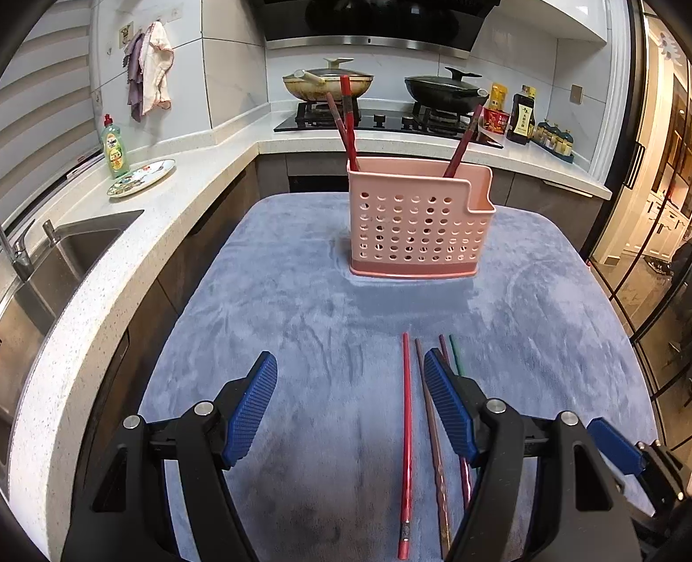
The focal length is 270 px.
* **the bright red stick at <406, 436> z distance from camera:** 212 mm
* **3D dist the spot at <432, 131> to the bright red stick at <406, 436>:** 869 mm
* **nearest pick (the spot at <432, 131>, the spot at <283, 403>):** the spot at <283, 403>
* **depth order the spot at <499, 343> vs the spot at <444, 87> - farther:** the spot at <444, 87>
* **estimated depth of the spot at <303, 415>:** 231 mm
